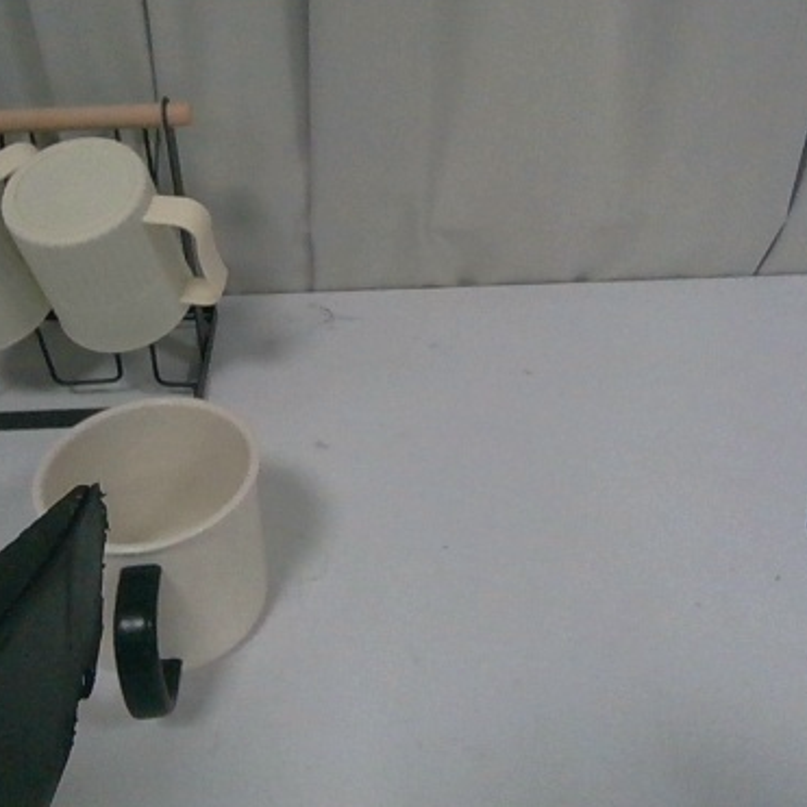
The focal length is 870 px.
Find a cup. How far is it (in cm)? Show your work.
Pixel: (170, 460)
Endpoints: (115, 410), (226, 651)
Apparent size = sqrt((226 - 115)**2 + (651 - 410)**2) = 265 px
Real size ~ 11.8 cm
Distance from the camera = focal length * real size / apparent size = 870 * 11.8 / 265 = 38.7 cm
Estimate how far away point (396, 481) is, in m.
0.474
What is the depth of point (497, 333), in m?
0.600
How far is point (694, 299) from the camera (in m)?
0.636
